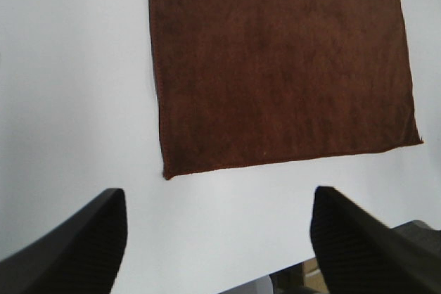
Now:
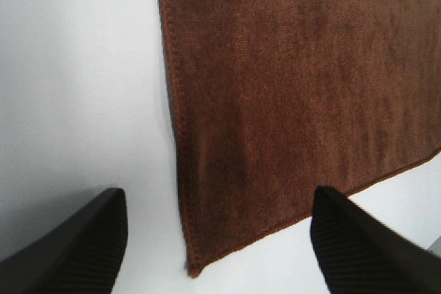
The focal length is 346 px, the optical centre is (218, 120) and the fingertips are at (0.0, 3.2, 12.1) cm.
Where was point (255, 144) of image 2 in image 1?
[211, 111]
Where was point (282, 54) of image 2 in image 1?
[232, 60]
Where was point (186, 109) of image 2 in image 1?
[164, 84]
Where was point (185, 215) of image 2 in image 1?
[162, 142]
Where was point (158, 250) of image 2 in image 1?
[146, 159]
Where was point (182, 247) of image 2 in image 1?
[160, 161]
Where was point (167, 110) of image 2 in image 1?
[153, 84]
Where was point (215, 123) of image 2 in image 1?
[183, 94]
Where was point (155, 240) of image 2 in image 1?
[144, 153]
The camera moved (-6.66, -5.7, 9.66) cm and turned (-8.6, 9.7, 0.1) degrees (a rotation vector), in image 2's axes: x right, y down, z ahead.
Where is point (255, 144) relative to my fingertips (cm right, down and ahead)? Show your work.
In image 1: (211, 111)
Lens distortion: small
Without the rotation = (211, 111) rotated by (8.6, -9.7, -0.1) degrees = (151, 58)
Shift in x = 151 - 255 = -104 px
Pixels from centre = 151 - 218 = -67 px
Depth = (focal length * move right - pixels from centre * move ahead) / shift = (346 * (-6.66) - (-67) * 9.66) / (-104) = (-2304.36 - (-647.22)) / (-104) = -1657.14 / (-104) = 15.9 cm
Right of the camera = (x - centre x) * depth / focal length = (255 - 218) * 15.9 / 346 = 1.7 cm
Down from the camera = (y - centre y) * depth / focal length = (144 - 120) * 15.9 / 346 = 1.1 cm
From the fingertips = (right, down, depth) - fingertips = (1.7, 1.1, 15.9) - (0.0, 3.2, 12.1) = (1.7, -2.1, 3.8) cm
Between the fingers? no
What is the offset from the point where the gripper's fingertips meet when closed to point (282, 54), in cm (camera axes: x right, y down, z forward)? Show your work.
In image 1: (232, 60)
Lens distortion: small
Without the rotation = (232, 60) rotated by (8.6, -9.7, -0.1) degrees = (172, 4)
Shift in x = 172 - 282 = -110 px
Pixels from centre = 172 - 218 = -46 px
Depth = (focal length * move right - pixels from centre * move ahead) / shift = (346 * (-6.66) - (-46) * 9.66) / (-110) = (-2304.36 - (-444.36)) / (-110) = -1860 / (-110) = 16.9 cm
Right of the camera = (x - centre x) * depth / focal length = (282 - 218) * 16.9 / 346 = 3.1 cm
Down from the camera = (y - centre y) * depth / focal length = (54 - 120) * 16.9 / 346 = -3.2 cm
From the fingertips = (right, down, depth) - fingertips = (3.1, -3.2, 16.9) - (0.0, 3.2, 12.1) = (3.1, -6.4, 4.8) cm
Between the fingers? no
